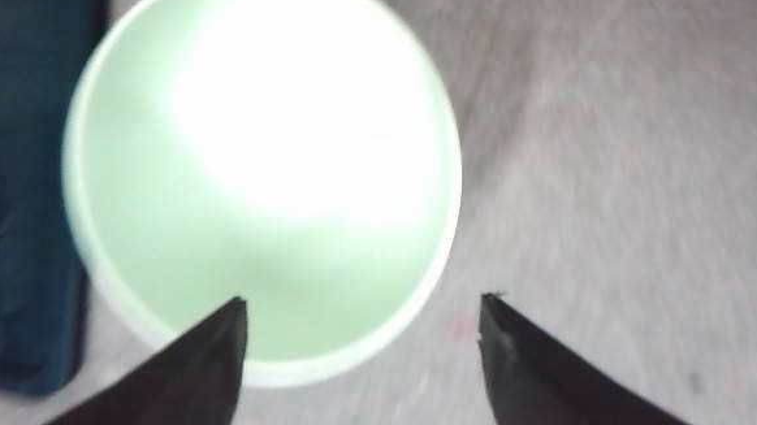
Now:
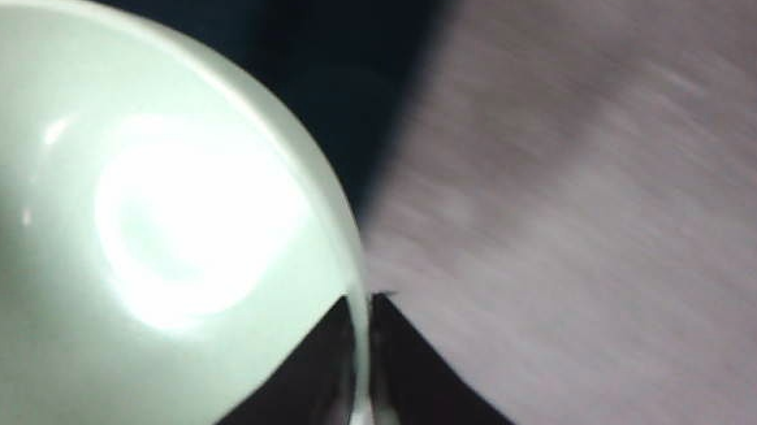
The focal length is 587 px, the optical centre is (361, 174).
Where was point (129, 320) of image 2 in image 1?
out of view
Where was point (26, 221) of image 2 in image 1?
out of view
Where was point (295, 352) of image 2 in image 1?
on the gripper
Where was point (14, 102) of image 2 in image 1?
out of view
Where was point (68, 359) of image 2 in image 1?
out of view
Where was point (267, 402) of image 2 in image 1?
on the gripper
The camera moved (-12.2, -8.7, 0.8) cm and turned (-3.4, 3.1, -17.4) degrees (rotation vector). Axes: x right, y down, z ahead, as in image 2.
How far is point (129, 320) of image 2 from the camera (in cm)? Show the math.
In image 1: out of view, so can't triangulate
Estimated depth ≈ 17.1 cm
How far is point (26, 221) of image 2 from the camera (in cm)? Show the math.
In image 1: out of view, so can't triangulate
Estimated depth ≈ 16.2 cm
